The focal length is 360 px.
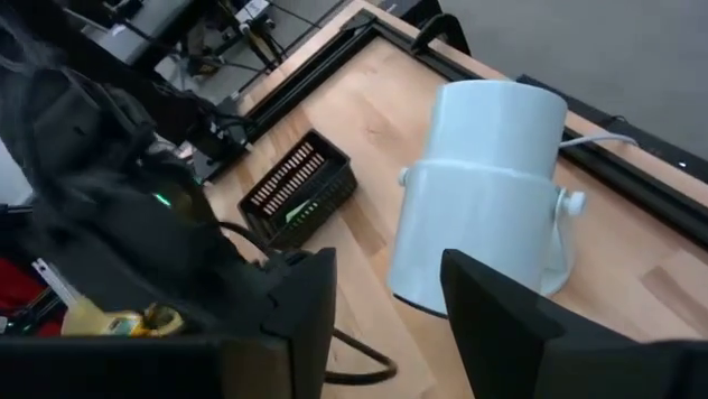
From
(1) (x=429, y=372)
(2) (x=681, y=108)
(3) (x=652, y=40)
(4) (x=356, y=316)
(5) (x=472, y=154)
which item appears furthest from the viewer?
(3) (x=652, y=40)

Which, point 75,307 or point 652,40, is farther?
point 652,40

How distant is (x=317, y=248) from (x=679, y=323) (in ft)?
1.160

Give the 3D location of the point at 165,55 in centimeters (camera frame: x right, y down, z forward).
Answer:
(-52.8, -40.3, 101.1)

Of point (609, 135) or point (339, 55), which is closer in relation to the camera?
point (609, 135)

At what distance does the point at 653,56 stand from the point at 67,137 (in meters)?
1.714

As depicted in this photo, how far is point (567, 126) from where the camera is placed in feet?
1.181

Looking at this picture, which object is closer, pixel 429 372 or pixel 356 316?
pixel 429 372

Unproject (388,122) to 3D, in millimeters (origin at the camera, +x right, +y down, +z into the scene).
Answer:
(50, -111, 527)

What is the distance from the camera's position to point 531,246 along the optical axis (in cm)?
21.8

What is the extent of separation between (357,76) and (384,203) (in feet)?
0.915

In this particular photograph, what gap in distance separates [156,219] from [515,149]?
8.24 inches

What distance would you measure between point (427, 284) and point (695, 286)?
0.675ft

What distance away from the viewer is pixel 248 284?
0.849 feet

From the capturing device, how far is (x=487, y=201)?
216 millimetres

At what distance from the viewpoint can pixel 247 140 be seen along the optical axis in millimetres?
675

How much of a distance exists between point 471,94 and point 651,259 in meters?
0.204

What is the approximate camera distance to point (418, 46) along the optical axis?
1.782 feet

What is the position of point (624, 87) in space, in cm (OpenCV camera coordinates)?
(97.0, -40.0, 128.5)

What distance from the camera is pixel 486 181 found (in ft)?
0.708

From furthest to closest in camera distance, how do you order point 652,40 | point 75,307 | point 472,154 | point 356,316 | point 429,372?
point 652,40 > point 75,307 > point 356,316 > point 429,372 > point 472,154

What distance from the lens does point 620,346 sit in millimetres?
44

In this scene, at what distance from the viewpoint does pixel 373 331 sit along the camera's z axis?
37.4cm
